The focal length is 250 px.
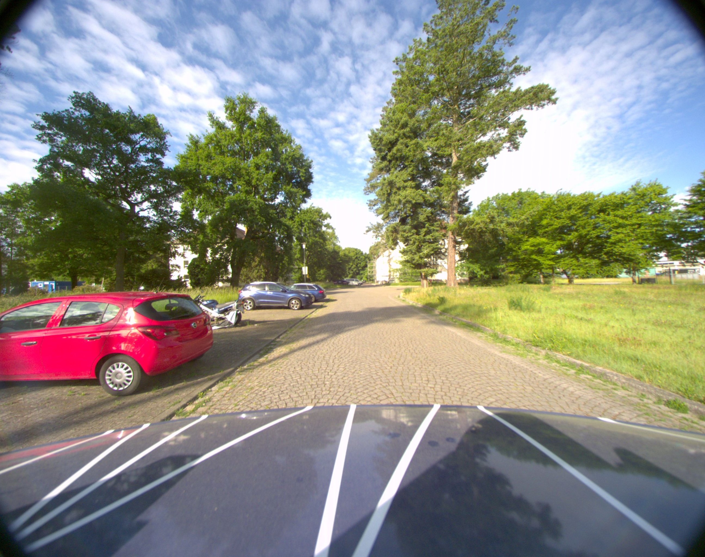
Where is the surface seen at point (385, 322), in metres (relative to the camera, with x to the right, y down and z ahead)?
(1.19, 1.56, 9.28)

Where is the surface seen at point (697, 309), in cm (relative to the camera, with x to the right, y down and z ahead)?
(1304, 109, 939)

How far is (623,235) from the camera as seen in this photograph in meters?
22.2

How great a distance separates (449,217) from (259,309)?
74.4 ft

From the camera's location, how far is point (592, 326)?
22.5 ft

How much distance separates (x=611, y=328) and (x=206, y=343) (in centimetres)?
995

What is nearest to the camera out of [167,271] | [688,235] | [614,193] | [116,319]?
[116,319]

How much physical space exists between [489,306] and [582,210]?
952 inches

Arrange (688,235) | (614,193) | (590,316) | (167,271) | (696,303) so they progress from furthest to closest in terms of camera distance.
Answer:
(167,271) > (614,193) > (688,235) > (696,303) > (590,316)

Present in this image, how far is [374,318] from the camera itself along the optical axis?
34.1 feet

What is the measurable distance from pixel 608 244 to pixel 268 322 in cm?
3418

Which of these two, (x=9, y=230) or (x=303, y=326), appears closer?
(x=303, y=326)

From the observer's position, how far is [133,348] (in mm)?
3531

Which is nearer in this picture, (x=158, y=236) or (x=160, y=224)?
(x=158, y=236)

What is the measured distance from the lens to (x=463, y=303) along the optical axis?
12.1 meters

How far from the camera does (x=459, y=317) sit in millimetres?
9607

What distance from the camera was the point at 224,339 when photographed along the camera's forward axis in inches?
299

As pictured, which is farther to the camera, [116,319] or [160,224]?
[160,224]

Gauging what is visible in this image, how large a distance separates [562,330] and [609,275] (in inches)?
2966

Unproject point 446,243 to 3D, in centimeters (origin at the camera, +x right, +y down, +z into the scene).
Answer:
(1116, -451, 2972)

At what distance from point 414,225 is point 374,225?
6987 millimetres

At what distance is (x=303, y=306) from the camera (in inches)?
542

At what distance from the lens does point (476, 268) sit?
2344 cm
